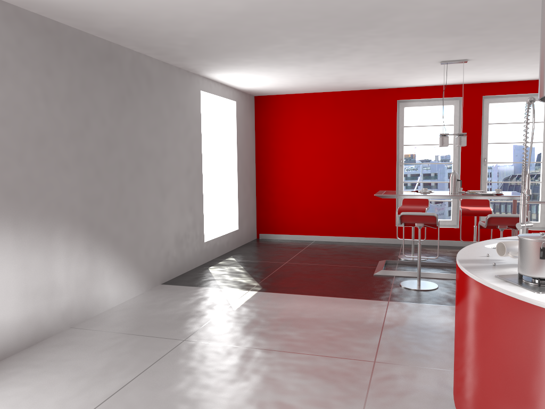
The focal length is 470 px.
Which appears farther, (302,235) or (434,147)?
(302,235)

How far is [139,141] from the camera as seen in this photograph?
5.07 m

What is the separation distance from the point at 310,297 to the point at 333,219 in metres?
3.53

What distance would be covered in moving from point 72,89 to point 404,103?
549 centimetres

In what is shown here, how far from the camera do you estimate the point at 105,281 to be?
4.56 meters

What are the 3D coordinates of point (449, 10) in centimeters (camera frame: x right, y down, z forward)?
(141, -155, 376)

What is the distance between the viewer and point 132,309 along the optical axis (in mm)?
4599

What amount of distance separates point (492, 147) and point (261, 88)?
3.81 m

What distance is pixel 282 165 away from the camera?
8493 millimetres

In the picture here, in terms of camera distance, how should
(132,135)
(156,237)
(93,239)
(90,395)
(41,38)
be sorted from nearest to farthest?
1. (90,395)
2. (41,38)
3. (93,239)
4. (132,135)
5. (156,237)

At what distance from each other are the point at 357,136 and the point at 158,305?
4.74m

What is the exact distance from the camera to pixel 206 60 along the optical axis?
5524mm

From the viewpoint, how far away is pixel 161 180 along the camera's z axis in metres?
5.52

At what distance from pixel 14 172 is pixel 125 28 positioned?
1581 millimetres

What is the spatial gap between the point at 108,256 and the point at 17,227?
1154 millimetres

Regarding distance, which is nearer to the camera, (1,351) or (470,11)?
(1,351)

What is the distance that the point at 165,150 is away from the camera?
5595 millimetres

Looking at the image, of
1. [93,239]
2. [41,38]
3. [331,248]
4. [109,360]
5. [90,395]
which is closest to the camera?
[90,395]

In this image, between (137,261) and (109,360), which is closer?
(109,360)

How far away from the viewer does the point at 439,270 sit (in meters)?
6.07

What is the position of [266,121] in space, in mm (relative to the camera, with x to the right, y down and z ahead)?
(-101, -1491, 8503)

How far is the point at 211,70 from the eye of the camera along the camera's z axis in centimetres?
610

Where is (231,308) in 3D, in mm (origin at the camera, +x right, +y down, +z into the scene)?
(-403, 1011, 4611)
